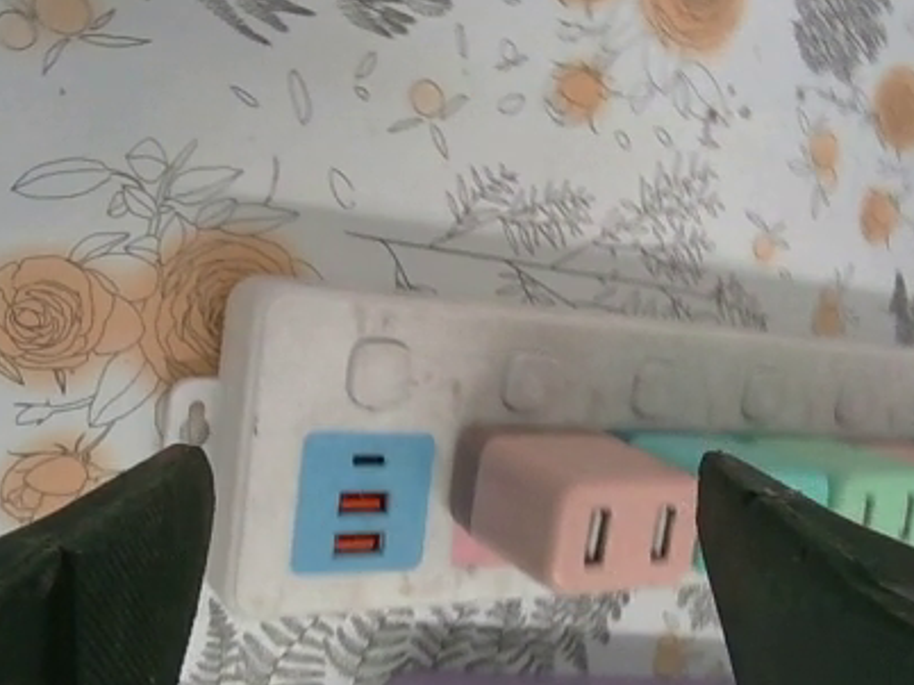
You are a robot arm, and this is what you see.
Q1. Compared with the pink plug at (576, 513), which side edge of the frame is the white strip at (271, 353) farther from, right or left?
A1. Right.

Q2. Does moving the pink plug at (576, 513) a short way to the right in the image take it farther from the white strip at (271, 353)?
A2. Yes.

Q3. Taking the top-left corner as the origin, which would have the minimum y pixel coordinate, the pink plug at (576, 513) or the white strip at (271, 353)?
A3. The white strip.

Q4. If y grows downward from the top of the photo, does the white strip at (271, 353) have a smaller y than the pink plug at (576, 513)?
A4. Yes.

